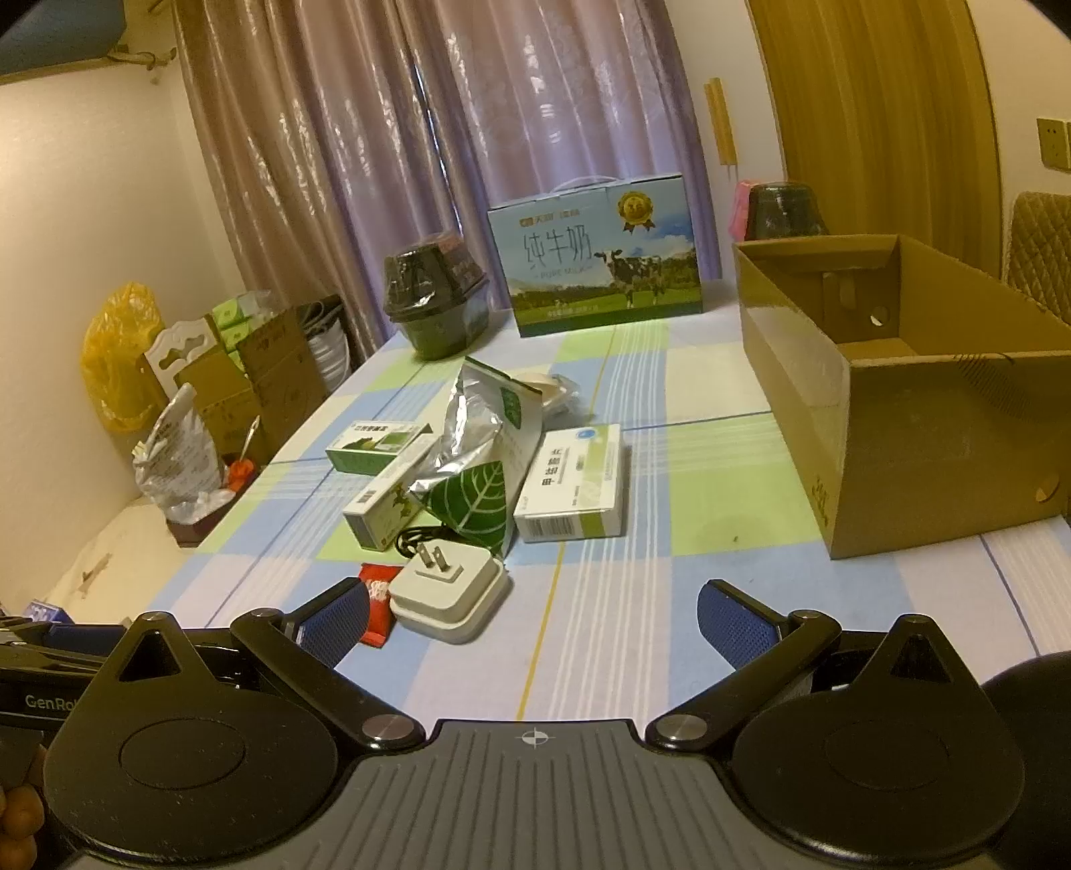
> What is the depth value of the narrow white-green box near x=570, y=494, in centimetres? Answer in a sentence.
The narrow white-green box near x=570, y=494 lies at roughly 35.4 centimetres from the camera.
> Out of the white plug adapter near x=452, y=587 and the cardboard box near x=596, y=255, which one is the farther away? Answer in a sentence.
Between the white plug adapter near x=452, y=587 and the cardboard box near x=596, y=255, the more distant from the lens is the cardboard box.
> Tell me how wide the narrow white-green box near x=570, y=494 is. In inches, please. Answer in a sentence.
The real width of the narrow white-green box near x=570, y=494 is roughly 2.9 inches.
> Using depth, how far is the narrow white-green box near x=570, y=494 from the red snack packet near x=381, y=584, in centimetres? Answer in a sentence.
Measured in 3D, the distance from the narrow white-green box near x=570, y=494 to the red snack packet near x=381, y=584 is 14.5 centimetres.
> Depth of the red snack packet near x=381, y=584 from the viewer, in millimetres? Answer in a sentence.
In camera coordinates, the red snack packet near x=381, y=584 has a depth of 319 millimetres.
